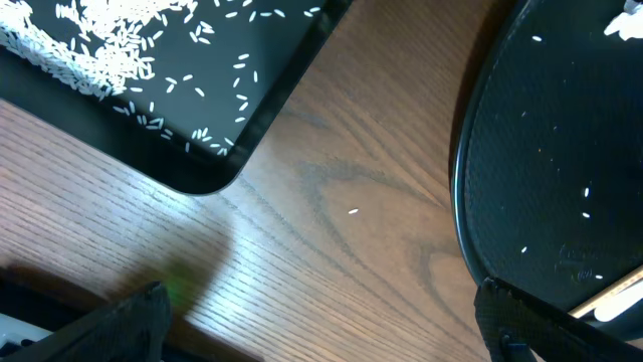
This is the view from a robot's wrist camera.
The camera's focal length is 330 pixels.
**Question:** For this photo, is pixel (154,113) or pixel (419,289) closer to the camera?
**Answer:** Pixel (154,113).

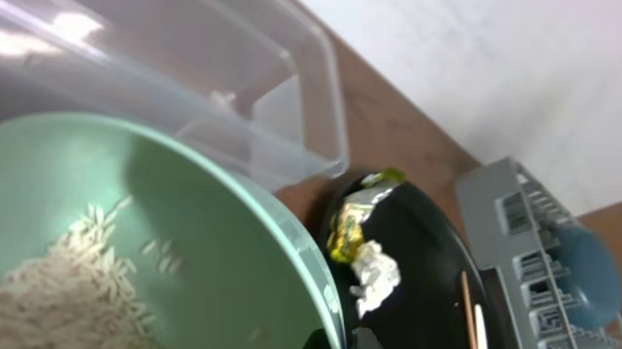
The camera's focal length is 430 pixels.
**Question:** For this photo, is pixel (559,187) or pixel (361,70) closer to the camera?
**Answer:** Pixel (361,70).

